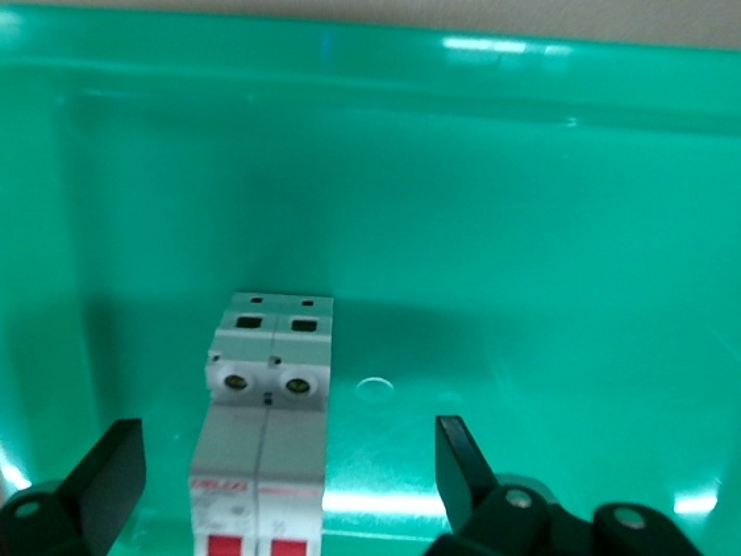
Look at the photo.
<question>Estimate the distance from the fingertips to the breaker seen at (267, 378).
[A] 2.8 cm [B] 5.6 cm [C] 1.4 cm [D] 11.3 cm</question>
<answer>A</answer>
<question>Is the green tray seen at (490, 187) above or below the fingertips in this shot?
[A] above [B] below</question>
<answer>A</answer>
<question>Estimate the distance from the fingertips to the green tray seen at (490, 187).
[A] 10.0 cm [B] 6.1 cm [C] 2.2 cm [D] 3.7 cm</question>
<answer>A</answer>
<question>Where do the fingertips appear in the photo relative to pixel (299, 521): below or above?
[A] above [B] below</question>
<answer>A</answer>
